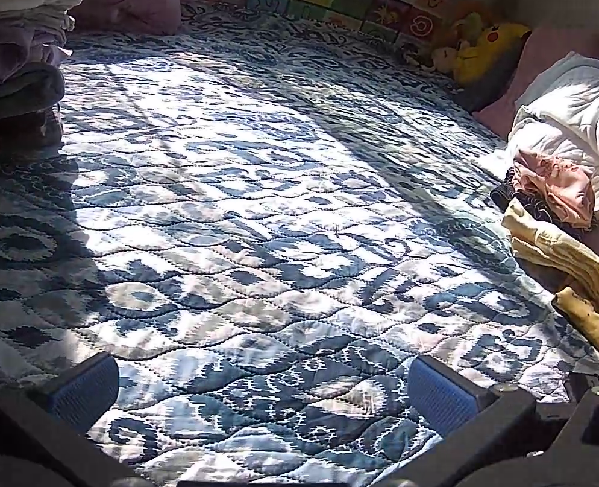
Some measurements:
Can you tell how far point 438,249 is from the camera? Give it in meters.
Close to 0.635 meters.
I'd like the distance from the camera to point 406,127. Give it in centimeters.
Somewhere near 112.3 centimeters.
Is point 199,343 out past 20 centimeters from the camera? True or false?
true
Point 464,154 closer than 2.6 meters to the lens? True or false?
true
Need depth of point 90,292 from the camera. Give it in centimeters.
Its depth is about 37.0 centimeters.
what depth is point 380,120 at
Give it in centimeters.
Estimated at 109.9 centimeters.
